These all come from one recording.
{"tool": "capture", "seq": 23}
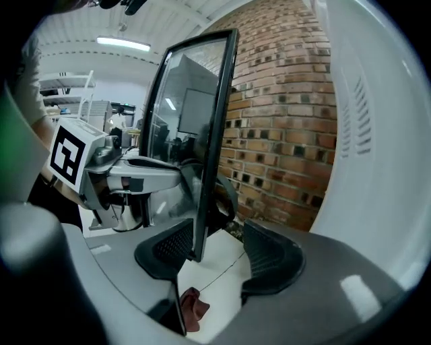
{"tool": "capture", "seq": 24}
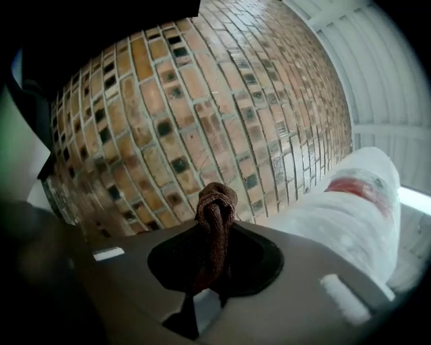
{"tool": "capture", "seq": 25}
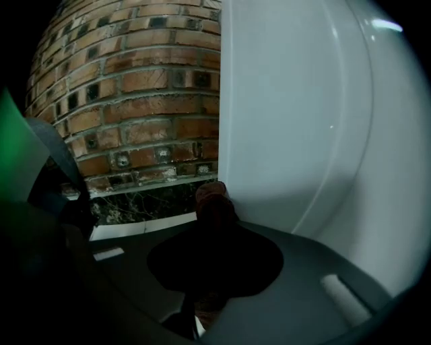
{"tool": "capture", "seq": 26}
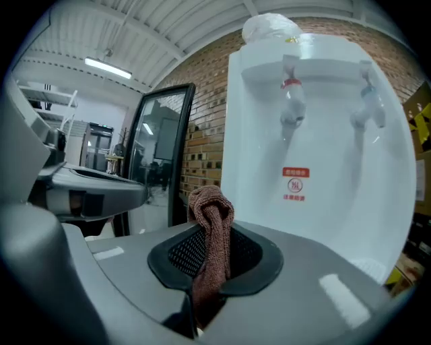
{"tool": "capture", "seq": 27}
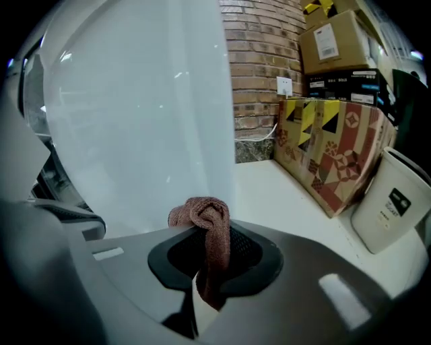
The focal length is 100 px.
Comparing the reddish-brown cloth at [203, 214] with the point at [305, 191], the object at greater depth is the point at [305, 191].
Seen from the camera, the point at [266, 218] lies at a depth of 256 mm.
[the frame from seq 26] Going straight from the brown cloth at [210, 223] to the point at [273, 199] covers 89 mm.
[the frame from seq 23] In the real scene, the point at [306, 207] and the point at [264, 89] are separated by 600 mm, point to point.
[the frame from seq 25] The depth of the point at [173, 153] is 248 mm.
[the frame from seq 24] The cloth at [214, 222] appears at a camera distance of 79 mm.
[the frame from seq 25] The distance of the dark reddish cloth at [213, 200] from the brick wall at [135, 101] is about 265 mm.
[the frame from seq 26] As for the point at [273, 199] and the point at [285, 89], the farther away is the point at [273, 199].
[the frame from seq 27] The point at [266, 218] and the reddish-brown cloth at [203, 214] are 251 mm apart.
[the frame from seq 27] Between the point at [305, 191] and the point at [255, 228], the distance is 368 mm.
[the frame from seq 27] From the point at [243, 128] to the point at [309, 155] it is 306 mm.
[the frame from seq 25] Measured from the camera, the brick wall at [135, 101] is 164 mm away.
